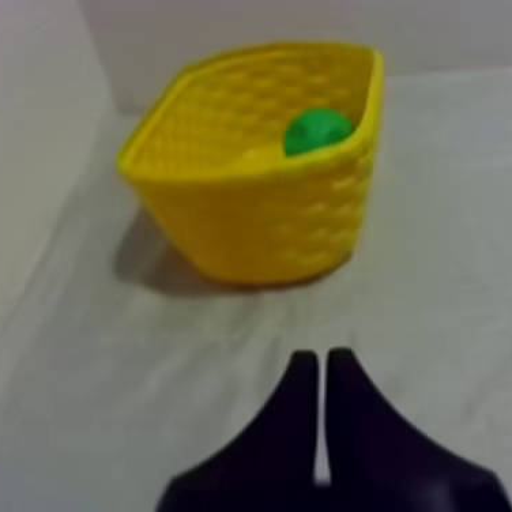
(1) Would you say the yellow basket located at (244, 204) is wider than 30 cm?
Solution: no
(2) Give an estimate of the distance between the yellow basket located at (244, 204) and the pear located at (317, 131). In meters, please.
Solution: 0.155 m
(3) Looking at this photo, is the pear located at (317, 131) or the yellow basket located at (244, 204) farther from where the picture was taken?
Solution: the pear
